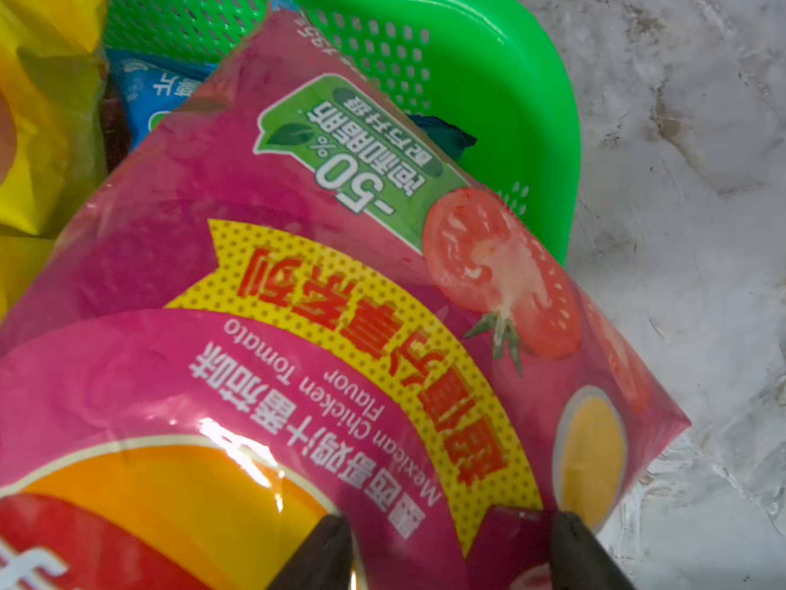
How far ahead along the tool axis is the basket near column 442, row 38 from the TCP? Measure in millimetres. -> Still 134 mm.
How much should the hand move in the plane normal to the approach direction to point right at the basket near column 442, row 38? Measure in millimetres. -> The gripper should go 5 mm to the left and 106 mm up.
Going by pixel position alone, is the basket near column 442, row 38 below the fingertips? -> No.
